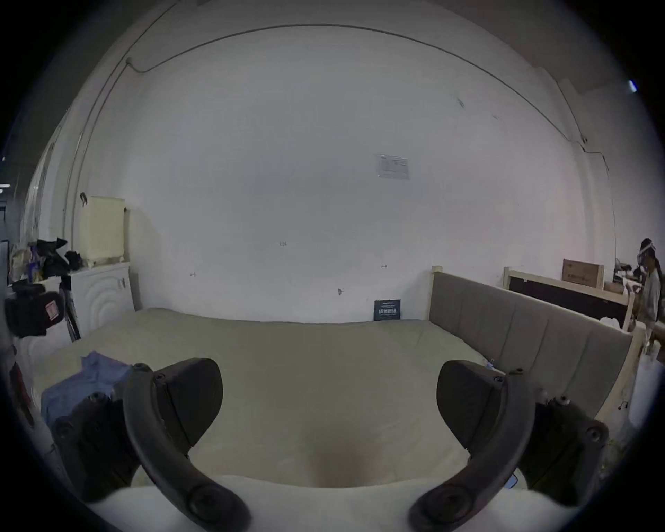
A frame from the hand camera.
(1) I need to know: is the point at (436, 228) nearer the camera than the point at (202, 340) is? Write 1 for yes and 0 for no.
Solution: 0
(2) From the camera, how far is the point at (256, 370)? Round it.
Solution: About 63 cm.
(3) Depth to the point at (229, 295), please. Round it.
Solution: About 112 cm.
